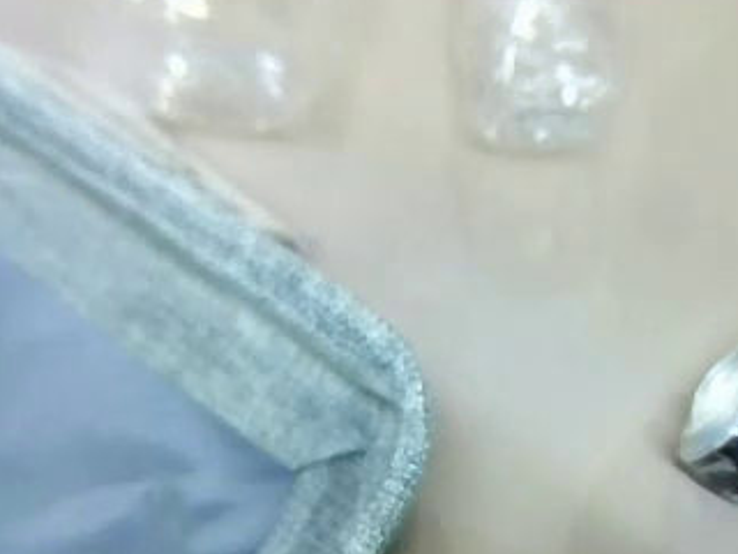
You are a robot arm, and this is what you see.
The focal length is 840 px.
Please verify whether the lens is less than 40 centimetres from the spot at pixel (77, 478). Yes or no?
Yes
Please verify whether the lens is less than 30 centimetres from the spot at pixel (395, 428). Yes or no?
Yes
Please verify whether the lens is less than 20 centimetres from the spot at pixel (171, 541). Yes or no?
No
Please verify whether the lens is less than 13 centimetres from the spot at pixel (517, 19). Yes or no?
No
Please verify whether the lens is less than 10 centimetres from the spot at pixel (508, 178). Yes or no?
No
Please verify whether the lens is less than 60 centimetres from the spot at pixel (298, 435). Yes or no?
Yes
